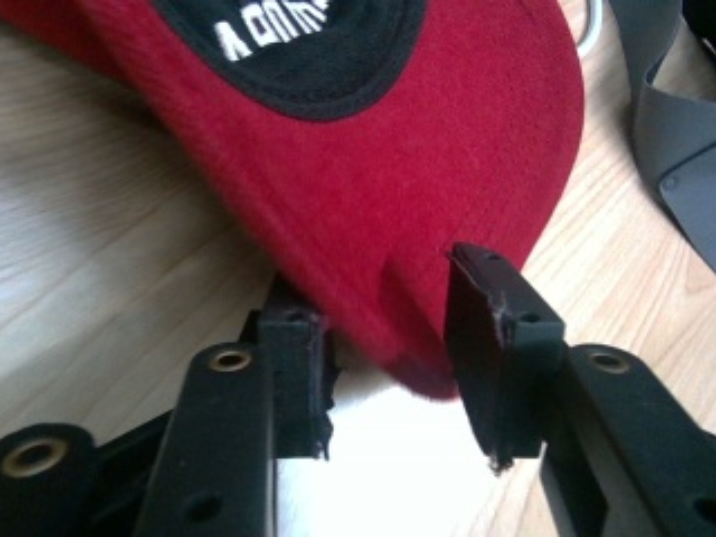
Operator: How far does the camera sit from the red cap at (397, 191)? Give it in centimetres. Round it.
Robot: 13 centimetres
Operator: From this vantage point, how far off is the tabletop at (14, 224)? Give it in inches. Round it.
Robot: 4 inches
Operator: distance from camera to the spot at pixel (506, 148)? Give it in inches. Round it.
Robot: 7 inches
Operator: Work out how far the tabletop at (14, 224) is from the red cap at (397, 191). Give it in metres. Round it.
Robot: 0.09 metres
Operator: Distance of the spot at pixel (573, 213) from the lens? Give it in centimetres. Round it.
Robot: 19 centimetres
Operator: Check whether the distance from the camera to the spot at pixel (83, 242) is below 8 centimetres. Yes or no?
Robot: no
